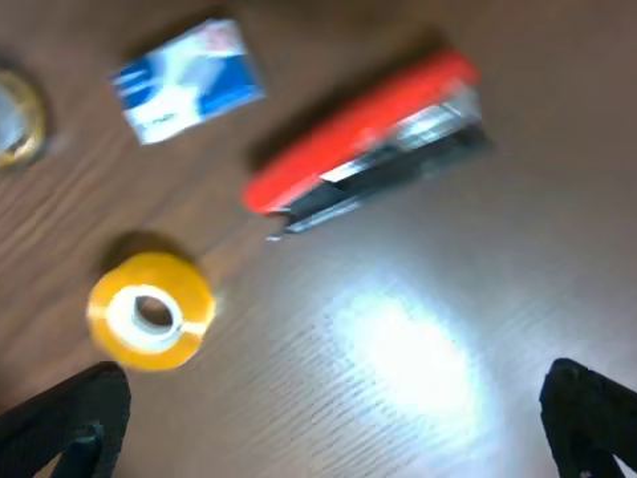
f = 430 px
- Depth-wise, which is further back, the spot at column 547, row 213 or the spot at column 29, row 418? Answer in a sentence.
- Of the spot at column 547, row 213 and the spot at column 29, row 418, the one sitting further away is the spot at column 547, row 213.
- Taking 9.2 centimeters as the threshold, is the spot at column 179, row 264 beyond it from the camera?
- Yes
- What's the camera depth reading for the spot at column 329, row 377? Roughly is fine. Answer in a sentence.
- The range from the camera to the spot at column 329, row 377 is 23 centimeters.
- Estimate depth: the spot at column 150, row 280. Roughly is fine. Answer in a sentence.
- The camera is separated from the spot at column 150, row 280 by 20 centimeters.
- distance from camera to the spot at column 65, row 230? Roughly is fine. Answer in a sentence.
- The range from the camera to the spot at column 65, row 230 is 21 centimeters.
